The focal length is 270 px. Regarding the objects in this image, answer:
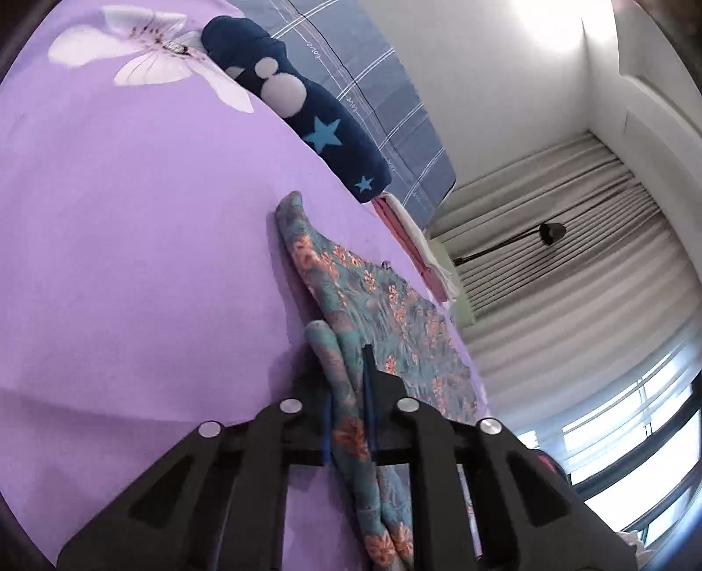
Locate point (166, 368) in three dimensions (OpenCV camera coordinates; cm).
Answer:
(-5.4, 2.5, 6.5)

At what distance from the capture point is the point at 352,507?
0.285 ft

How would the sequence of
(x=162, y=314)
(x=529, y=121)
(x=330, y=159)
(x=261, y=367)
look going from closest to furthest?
(x=162, y=314)
(x=261, y=367)
(x=330, y=159)
(x=529, y=121)

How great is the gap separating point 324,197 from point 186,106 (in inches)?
6.16

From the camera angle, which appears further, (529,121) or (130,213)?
(529,121)

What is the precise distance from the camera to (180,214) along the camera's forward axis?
0.307ft

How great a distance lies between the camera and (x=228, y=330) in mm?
93

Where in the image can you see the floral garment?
(386, 316)

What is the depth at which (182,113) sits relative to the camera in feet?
0.371

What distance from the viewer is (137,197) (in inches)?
3.01

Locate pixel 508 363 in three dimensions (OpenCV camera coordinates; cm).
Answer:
(87.0, 41.4, 123.5)

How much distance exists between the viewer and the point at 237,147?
5.84 inches

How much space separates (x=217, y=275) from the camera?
0.099m

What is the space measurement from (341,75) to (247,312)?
935mm

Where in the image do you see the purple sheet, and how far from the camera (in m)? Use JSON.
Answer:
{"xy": [132, 264], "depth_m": 0.068}

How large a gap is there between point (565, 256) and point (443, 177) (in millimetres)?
846

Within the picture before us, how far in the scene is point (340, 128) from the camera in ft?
1.038

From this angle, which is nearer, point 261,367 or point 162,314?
point 162,314

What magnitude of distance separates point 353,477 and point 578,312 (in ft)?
5.233
